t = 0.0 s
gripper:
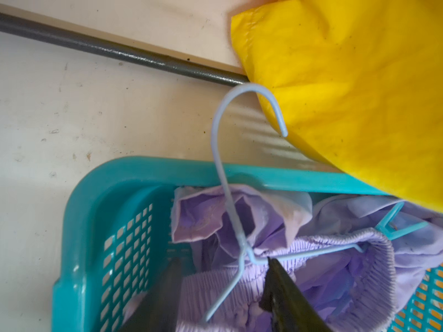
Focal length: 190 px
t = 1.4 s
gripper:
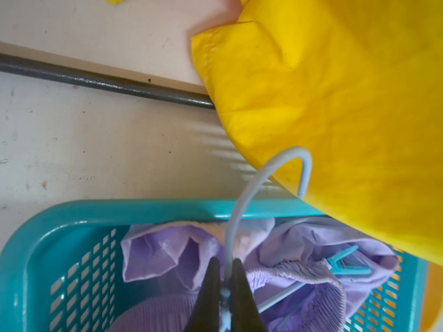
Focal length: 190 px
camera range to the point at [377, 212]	4.0 inches
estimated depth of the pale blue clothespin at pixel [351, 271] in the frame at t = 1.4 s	6.5 inches
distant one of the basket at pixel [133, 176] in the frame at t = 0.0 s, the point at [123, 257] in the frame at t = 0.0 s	the point at [123, 257] in the frame at t = 0.0 s
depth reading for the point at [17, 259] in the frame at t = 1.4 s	3.5 inches
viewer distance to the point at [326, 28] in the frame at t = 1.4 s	5.1 inches
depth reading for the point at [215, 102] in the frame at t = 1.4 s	7.0 inches
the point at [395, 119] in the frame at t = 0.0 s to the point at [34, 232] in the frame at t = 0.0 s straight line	12.1 inches
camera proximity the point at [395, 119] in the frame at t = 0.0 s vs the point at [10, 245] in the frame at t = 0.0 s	the point at [395, 119] in the frame at t = 0.0 s
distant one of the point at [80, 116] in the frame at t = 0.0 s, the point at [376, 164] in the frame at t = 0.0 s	the point at [80, 116] in the frame at t = 0.0 s
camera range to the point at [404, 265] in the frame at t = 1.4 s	8.3 inches
